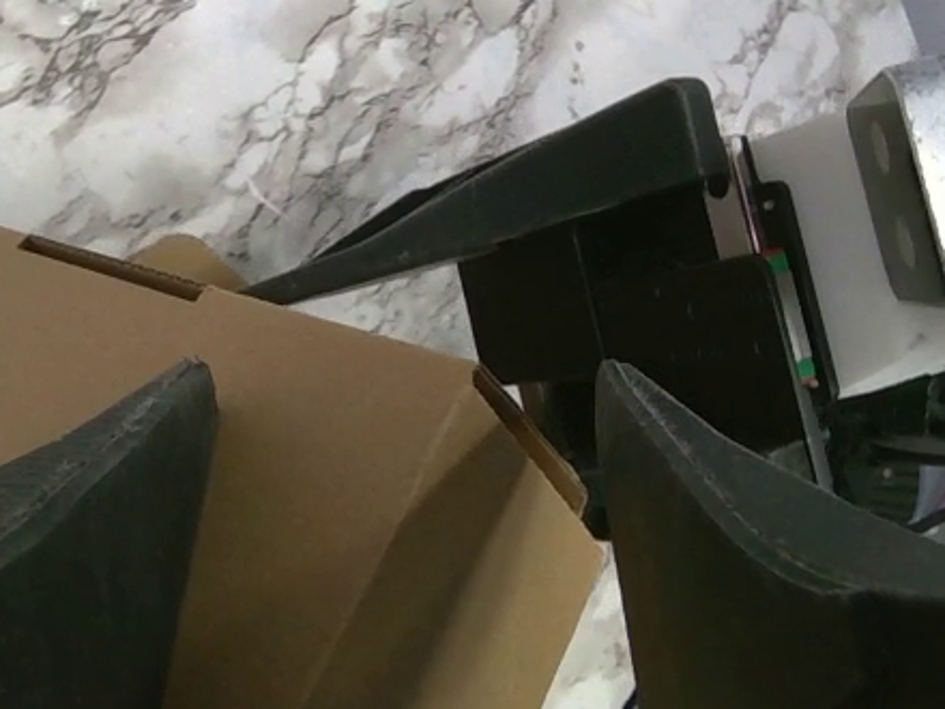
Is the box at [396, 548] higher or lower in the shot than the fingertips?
lower

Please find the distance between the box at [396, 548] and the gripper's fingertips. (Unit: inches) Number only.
1.1

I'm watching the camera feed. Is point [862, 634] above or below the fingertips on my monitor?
below

